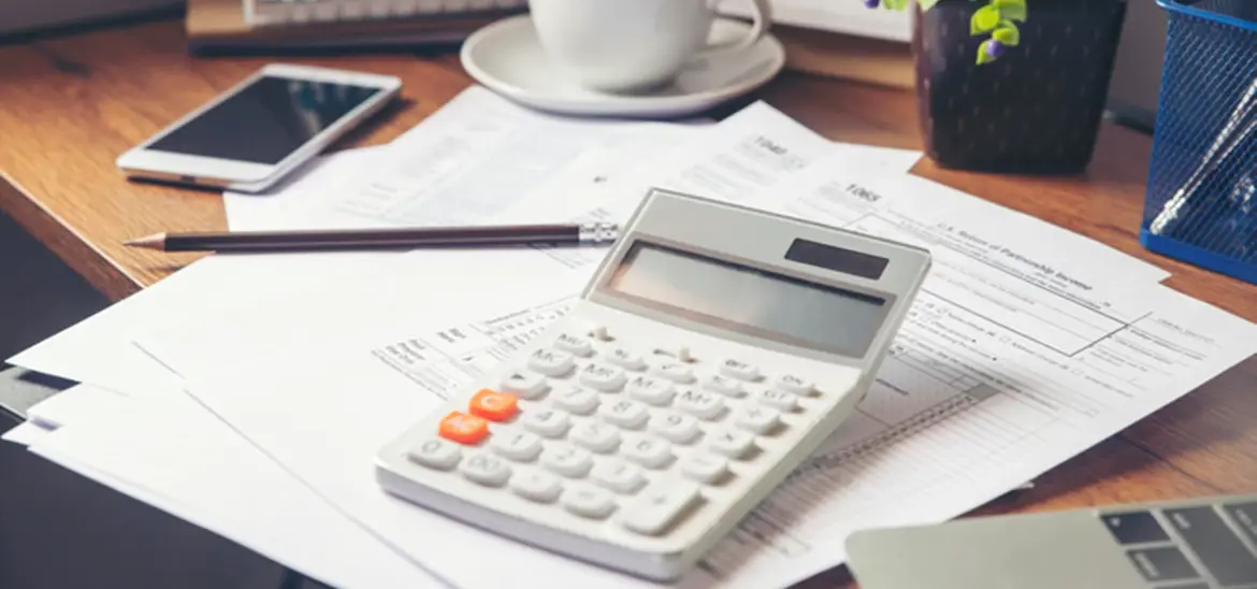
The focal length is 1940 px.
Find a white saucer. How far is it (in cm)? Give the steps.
Location: (564, 96)
Opposite edges: (464, 66), (770, 78)
Span in the image = √((770 − 464)² + (78 − 66)²) = 306 px
Actual span ≈ 13.7 cm
Depth = focal length × actual span / span in the image = 1940 × 13.7 / 306 = 86.9 cm
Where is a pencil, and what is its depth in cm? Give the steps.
Location: (381, 238)
Opposite edges: (125, 242), (619, 230)
Span in the image = √((619 − 125)² + (242 − 230)²) = 494 px
Actual span ≈ 18.5 cm
Depth = focal length × actual span / span in the image = 1940 × 18.5 / 494 = 72.7 cm
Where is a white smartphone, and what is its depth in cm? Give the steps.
Location: (260, 127)
Opposite edges: (127, 175), (399, 80)
Span in the image = √((399 − 127)² + (175 − 80)²) = 288 px
Actual span ≈ 12.1 cm
Depth = focal length × actual span / span in the image = 1940 × 12.1 / 288 = 81.5 cm
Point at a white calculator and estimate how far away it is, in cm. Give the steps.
Location: (666, 387)
Opposite edges: (448, 515), (915, 247)
Span in the image = √((915 − 448)² + (515 − 247)²) = 538 px
Actual span ≈ 17.0 cm
Depth = focal length × actual span / span in the image = 1940 × 17.0 / 538 = 61.3 cm
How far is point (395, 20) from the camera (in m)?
0.919
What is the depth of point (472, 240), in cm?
72.8
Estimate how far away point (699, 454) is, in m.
0.589
